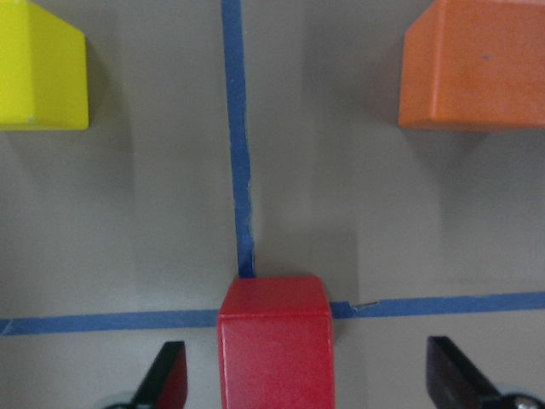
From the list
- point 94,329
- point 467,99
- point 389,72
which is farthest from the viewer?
point 94,329

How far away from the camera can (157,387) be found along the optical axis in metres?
0.11

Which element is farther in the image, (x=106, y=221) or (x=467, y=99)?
(x=106, y=221)

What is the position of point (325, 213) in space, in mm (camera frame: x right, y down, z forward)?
(27, 5, 210)

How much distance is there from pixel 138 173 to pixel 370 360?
0.16 m

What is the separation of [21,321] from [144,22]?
0.582 feet

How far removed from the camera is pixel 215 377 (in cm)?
22.3

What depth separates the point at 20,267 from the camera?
219mm

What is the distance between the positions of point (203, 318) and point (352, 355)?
85 mm

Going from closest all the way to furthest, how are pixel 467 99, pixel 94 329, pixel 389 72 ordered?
pixel 467 99, pixel 389 72, pixel 94 329

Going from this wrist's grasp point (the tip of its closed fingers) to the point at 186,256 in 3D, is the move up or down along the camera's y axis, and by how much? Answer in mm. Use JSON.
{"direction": "up", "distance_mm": 29}

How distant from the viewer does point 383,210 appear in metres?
0.21

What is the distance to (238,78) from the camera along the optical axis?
0.20 meters

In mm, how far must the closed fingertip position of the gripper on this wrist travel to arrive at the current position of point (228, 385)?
39

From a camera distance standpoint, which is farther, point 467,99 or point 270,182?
point 270,182

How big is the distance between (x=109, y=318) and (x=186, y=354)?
0.05 m

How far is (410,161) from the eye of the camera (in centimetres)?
20.6

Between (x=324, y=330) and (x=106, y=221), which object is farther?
(x=106, y=221)

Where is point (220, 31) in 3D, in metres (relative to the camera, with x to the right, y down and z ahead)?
(-0.027, -0.088, 0.200)

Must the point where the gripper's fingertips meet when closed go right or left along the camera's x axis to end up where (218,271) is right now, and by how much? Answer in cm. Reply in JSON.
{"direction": "left", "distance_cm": 4.2}

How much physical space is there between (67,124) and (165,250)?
7.9 centimetres

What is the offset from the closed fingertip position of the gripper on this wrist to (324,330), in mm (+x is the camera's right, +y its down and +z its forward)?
(10, -5, 7)

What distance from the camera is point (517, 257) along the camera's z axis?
0.689 ft

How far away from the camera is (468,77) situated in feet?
0.50

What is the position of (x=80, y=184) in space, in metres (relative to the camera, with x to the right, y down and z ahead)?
(-0.104, -0.011, 0.212)

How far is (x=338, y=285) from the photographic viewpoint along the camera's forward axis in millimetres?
215

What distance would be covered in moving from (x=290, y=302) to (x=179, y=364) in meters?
0.06
